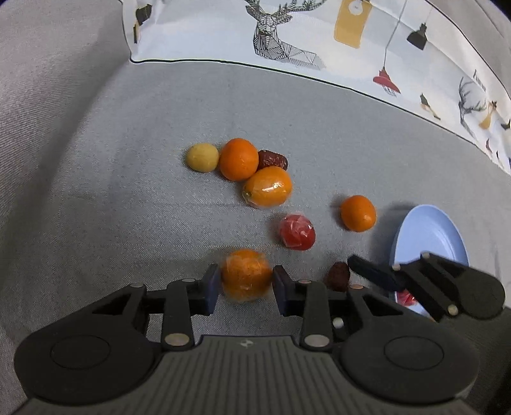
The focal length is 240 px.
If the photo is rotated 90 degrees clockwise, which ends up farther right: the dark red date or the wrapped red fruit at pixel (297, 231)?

the dark red date

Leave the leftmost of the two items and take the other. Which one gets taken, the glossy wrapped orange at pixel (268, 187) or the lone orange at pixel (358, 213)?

the lone orange

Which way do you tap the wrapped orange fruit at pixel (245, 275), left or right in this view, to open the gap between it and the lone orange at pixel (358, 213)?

left

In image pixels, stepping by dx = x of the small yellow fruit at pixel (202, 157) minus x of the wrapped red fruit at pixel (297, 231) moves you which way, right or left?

left

